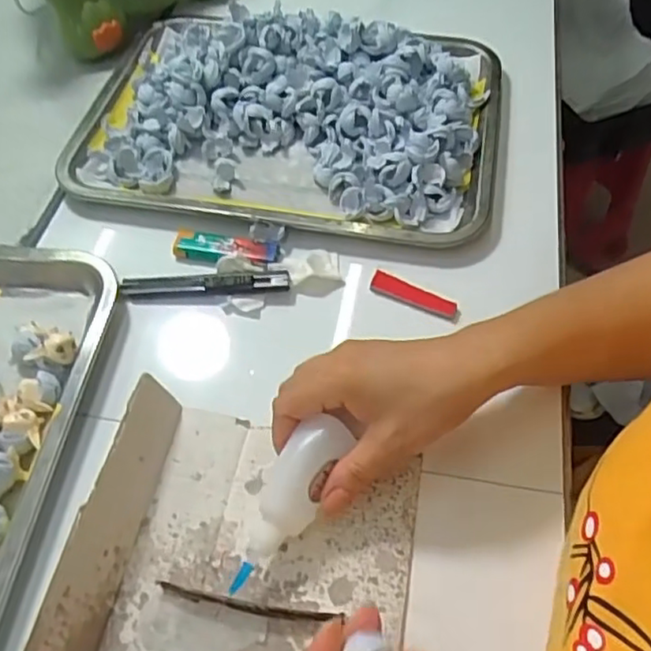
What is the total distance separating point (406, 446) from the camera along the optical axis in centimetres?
34.4

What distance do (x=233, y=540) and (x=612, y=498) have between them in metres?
0.207

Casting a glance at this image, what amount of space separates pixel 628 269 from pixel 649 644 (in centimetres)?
25.1

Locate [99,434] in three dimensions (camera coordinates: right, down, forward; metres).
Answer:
(-0.146, 0.070, 0.408)

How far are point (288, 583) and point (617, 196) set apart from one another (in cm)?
128.3

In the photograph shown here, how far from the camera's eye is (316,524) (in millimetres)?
364

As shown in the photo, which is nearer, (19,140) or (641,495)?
(641,495)

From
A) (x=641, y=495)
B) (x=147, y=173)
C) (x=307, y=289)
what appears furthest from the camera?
(x=147, y=173)

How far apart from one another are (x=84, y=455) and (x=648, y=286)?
0.370m

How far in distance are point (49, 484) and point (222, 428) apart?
105 mm

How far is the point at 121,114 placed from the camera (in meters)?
0.565

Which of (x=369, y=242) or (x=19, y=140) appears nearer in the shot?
(x=369, y=242)

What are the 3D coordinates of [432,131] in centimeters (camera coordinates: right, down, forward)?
(8.5, -15.4, 50.1)

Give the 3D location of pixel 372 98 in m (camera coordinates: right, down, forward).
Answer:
(0.039, -0.185, 0.515)

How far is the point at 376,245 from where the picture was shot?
47.6 cm

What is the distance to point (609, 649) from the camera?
22.8 centimetres

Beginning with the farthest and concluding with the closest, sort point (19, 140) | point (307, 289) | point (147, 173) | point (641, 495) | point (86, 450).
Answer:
point (19, 140) > point (147, 173) > point (307, 289) > point (86, 450) > point (641, 495)

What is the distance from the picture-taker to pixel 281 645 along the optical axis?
12.89 inches

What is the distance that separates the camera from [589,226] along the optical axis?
4.539 ft

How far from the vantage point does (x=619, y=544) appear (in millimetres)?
242

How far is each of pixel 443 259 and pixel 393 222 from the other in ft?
0.167

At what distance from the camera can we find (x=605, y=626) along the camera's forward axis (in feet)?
0.763
